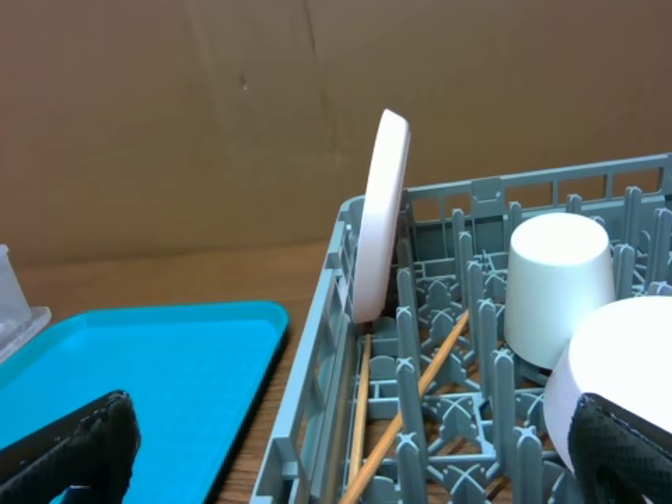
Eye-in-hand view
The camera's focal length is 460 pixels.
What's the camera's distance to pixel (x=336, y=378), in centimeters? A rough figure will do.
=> about 30 cm
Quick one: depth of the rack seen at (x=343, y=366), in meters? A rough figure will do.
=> about 0.33 m
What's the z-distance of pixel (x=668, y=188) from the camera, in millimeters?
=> about 458 mm
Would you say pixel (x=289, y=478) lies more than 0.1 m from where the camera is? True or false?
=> true
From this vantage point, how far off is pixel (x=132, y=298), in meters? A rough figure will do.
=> about 0.61 m
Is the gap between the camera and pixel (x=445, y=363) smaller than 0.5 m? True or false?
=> true
